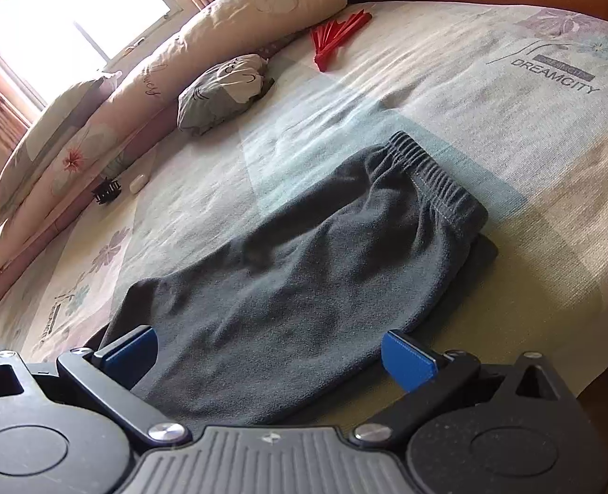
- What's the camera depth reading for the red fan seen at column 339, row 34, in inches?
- 23.9 inches
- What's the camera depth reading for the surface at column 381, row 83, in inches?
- 15.6 inches
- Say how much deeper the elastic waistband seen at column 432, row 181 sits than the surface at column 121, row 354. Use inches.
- 4.1 inches
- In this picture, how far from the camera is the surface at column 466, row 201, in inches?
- 6.7 inches
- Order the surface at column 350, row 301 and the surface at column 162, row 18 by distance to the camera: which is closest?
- the surface at column 350, row 301
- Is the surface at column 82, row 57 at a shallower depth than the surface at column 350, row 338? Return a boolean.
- false
